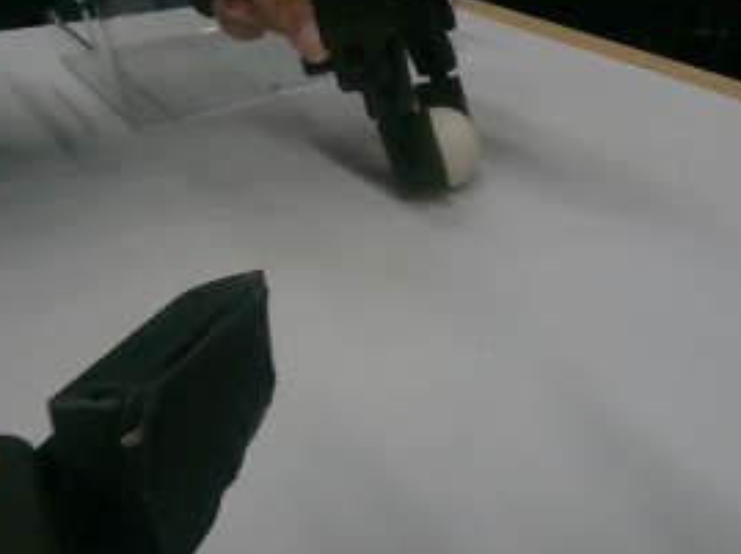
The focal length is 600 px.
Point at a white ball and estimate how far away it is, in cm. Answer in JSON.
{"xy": [455, 133], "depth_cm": 28.7}
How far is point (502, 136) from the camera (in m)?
0.36
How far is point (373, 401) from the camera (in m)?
0.20
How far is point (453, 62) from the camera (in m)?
0.30
